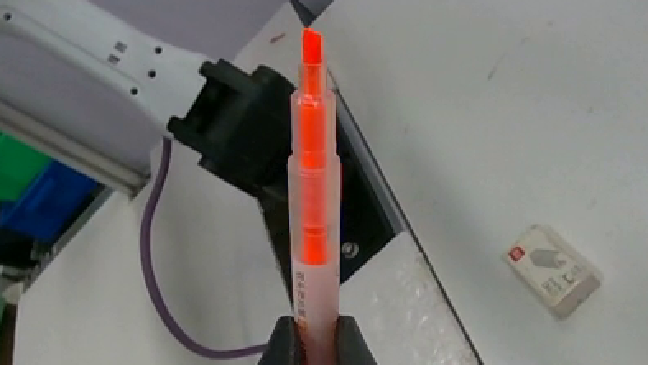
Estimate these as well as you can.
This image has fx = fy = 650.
Q1. Suppose the robot is aiming for the orange highlighter seen at (316, 161) but is positioned above the white eraser seen at (541, 257) by mistake. To fix this, should it move right or left? Format: JSON
A1. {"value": "left"}

Q2. The gripper is over the orange highlighter seen at (316, 161) and must go to the white eraser seen at (541, 257). Which way across the image should it move, left or right? Format: JSON
A2. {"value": "right"}

Q3. Discarding the one that sits lower in the picture, which of the white eraser seen at (541, 257) or the orange highlighter seen at (316, 161) is kept? Format: JSON
A3. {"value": "the orange highlighter"}

Q4. If the white eraser seen at (541, 257) and the orange highlighter seen at (316, 161) were slid sideways until both sat on one line of sight from the camera, which would block the view of the other, the white eraser seen at (541, 257) or the orange highlighter seen at (316, 161)? Format: JSON
A4. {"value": "the orange highlighter"}

Q5. With y measured upward from the image's bottom edge, is the y of the white eraser seen at (541, 257) greater than the y of the orange highlighter seen at (316, 161)? Format: JSON
A5. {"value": "no"}

